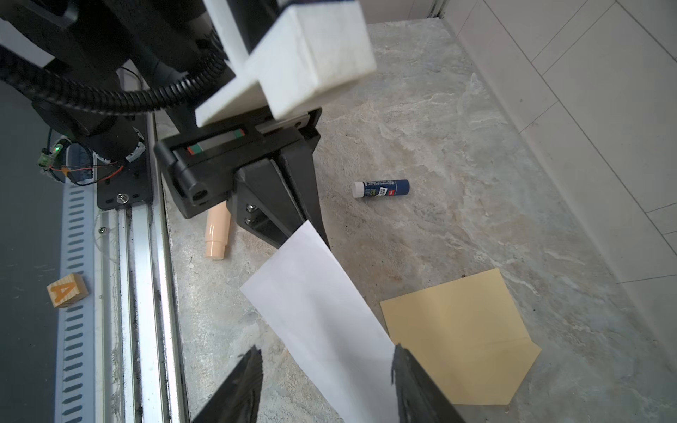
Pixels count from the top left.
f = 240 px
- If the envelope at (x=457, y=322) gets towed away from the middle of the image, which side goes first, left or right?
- right
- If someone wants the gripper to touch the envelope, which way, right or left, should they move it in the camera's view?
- right
